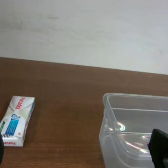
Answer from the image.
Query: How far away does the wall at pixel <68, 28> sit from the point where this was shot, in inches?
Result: 23 in.
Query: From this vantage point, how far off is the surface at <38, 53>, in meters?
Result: 0.61 m.
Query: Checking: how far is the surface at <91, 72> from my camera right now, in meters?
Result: 0.60 m.
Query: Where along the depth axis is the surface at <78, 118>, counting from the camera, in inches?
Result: 14 in.
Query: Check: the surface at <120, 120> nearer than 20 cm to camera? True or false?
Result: False.
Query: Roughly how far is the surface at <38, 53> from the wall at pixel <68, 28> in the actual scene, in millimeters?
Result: 158 mm.
